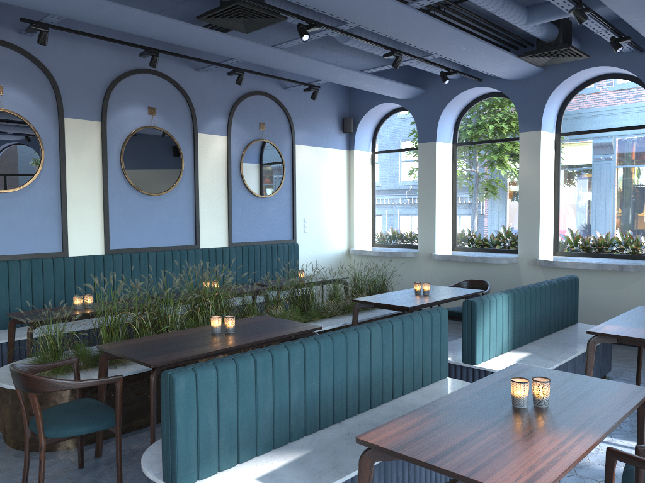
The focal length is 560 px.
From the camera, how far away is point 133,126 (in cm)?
671

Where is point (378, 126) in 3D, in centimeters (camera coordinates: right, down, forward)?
(97, -201, 975)

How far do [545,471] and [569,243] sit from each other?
6.37 m

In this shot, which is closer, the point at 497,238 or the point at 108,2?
the point at 108,2

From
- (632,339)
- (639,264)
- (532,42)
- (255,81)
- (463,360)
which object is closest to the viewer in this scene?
(632,339)

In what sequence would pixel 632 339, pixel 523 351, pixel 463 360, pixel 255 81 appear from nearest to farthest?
pixel 632 339 < pixel 463 360 < pixel 523 351 < pixel 255 81

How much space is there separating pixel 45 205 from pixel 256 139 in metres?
3.11

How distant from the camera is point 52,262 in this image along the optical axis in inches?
237

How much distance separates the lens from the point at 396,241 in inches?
378

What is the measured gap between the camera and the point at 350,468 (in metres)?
2.56

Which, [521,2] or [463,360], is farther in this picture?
[521,2]

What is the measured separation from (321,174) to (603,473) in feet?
21.2

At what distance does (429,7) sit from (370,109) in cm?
337

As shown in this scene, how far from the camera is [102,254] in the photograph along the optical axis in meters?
6.49

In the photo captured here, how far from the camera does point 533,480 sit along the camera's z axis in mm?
1807

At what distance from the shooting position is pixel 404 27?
5342 mm

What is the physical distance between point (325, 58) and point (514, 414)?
6.87 meters

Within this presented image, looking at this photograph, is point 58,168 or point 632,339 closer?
point 632,339

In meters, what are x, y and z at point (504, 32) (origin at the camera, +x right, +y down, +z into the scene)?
(2.31, -2.67, 7.11)

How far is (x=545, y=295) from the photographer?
5.19 metres

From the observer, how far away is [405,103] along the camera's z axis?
876 centimetres

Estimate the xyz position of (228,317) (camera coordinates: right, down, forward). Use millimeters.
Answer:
(-674, 552, 4028)

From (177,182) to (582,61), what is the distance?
531 cm
